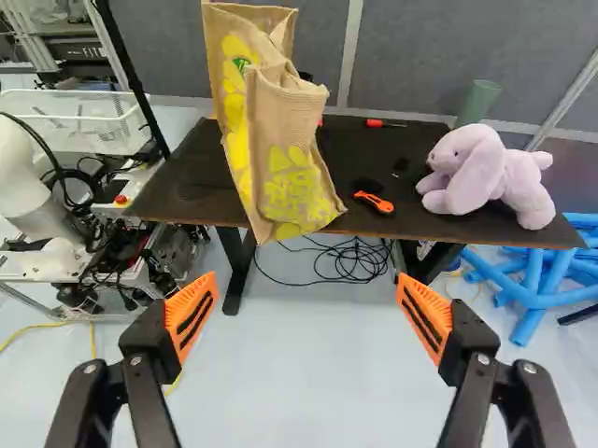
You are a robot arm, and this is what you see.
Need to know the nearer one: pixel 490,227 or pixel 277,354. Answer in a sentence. Pixel 490,227 is in front.
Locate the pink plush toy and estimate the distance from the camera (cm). 486,177, 44.4 cm
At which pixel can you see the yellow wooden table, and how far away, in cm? I can't spot any yellow wooden table.
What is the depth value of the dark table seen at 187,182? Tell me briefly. 58.7 cm from the camera.
